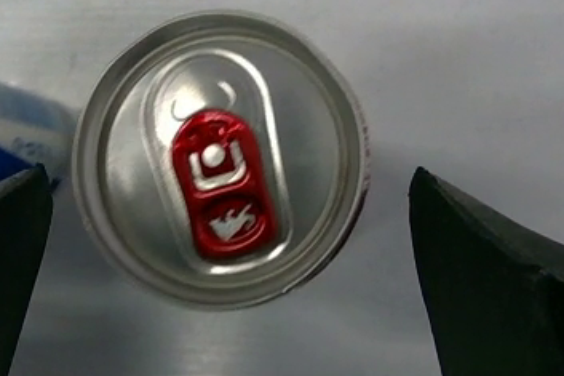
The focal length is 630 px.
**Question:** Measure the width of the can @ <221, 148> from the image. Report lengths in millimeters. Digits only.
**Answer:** 53

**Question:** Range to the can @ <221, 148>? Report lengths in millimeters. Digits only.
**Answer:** 109

